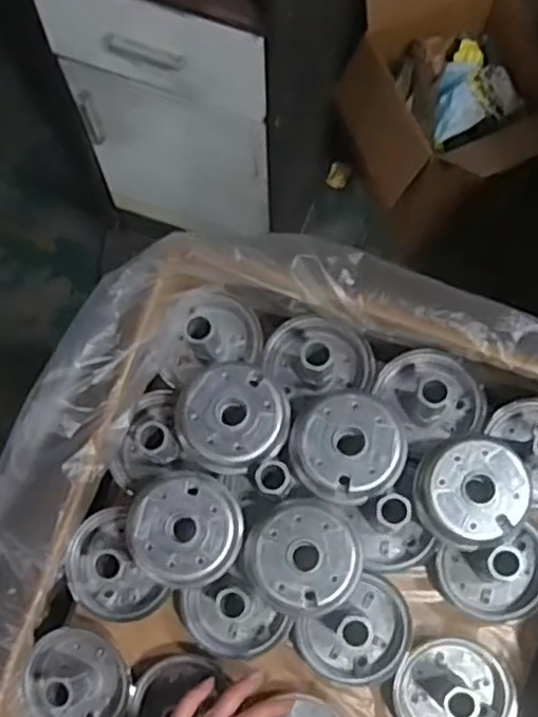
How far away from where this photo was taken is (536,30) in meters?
1.392

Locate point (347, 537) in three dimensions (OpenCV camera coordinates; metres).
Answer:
(0.061, 0.142, 0.546)

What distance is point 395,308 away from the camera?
1.859 ft

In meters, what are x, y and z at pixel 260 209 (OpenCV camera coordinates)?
(-0.012, -0.219, 1.220)

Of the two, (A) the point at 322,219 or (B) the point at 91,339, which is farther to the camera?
(A) the point at 322,219

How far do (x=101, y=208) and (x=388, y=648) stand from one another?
3.772ft

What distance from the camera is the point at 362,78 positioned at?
4.288ft

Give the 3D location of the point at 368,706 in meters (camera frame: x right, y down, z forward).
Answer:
(0.083, 0.291, 0.559)

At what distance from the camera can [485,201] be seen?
1421 millimetres

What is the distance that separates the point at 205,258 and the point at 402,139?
78.3cm

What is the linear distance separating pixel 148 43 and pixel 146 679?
770mm

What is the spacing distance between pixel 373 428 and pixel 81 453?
226mm

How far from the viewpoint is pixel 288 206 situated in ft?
4.278

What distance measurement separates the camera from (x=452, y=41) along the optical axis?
132.8cm

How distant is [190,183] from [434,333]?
744mm

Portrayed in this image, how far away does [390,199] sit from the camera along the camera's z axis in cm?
130.4

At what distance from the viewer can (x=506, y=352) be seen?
1.834 ft

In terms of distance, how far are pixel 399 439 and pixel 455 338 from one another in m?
0.087

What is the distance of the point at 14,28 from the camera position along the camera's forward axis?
1619 millimetres
